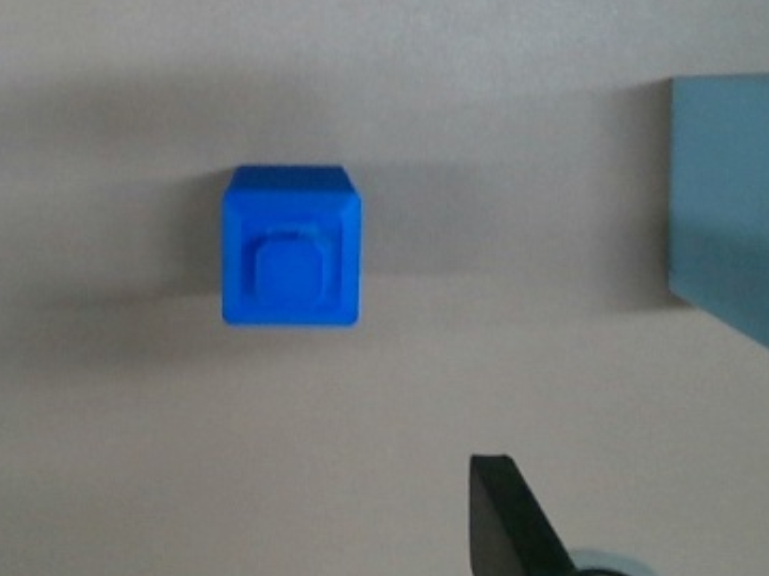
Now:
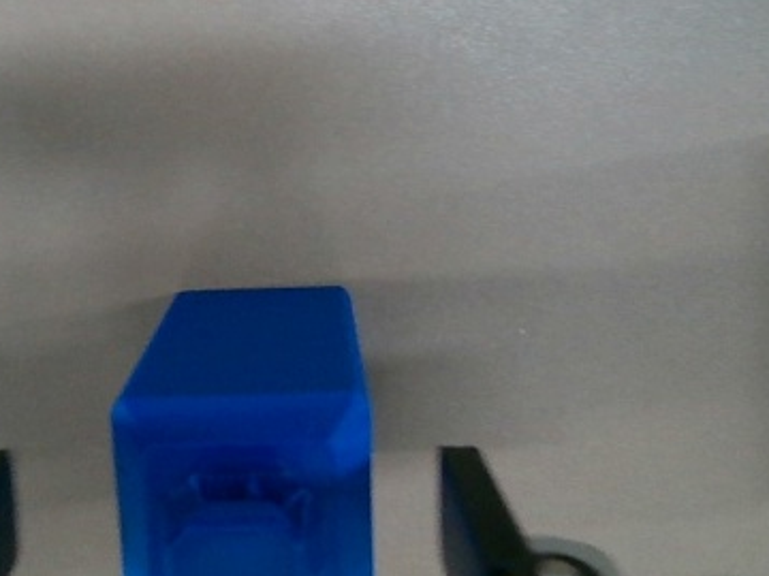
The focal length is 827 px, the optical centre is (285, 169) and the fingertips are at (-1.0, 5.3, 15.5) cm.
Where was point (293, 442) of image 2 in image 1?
[321, 212]
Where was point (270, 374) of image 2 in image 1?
[306, 186]
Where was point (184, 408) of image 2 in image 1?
[263, 195]
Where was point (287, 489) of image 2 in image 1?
[317, 235]
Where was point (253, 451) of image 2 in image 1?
[300, 216]
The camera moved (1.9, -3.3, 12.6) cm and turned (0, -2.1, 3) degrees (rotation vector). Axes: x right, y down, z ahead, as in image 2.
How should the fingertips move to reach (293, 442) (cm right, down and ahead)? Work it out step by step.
In image 1: (321, 212)
Lens distortion: small
With the camera's turn undone = (321, 212) rotated by (0, 2.1, -3) degrees = (354, 209)
Shift in y = 209 - 442 = -233 px
Pixels from centre = 209 - 169 = 40 px
Depth = (focal length * move down - pixels from centre * move ahead) / shift = (827 * (-3.3) - 40 * 12.6) / (-233) = (-2729.1 - 504) / (-233) = -3233.1 / (-233) = 13.9 cm
Right of the camera = (x - centre x) * depth / focal length = (293 - 285) * 13.9 / 827 = 0.1 cm
Down from the camera = (y - centre y) * depth / focal length = (442 - 169) * 13.9 / 827 = 4.6 cm
Offset = (right, down, depth) - fingertips = (0.1, 4.6, 13.9) - (-1.0, 5.3, 15.5) = (1.1, -0.7, -1.6) cm
Between the fingers? yes
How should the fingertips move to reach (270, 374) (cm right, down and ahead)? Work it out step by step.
In image 1: (306, 186)
Lens distortion: small
With the camera's turn undone = (306, 186) rotated by (0, 2.1, -3) degrees = (337, 184)
Shift in y = 184 - 374 = -190 px
Pixels from centre = 184 - 169 = 15 px
Depth = (focal length * move down - pixels from centre * move ahead) / shift = (827 * (-3.3) - 15 * 12.6) / (-190) = (-2729.1 - 189) / (-190) = -2918.1 / (-190) = 15.4 cm
Right of the camera = (x - centre x) * depth / focal length = (270 - 285) * 15.4 / 827 = -0.3 cm
Down from the camera = (y - centre y) * depth / focal length = (374 - 169) * 15.4 / 827 = 3.8 cm
Offset = (right, down, depth) - fingertips = (-0.3, 3.8, 15.4) - (-1.0, 5.3, 15.5) = (0.7, -1.5, -0.1) cm
Between the fingers? maybe
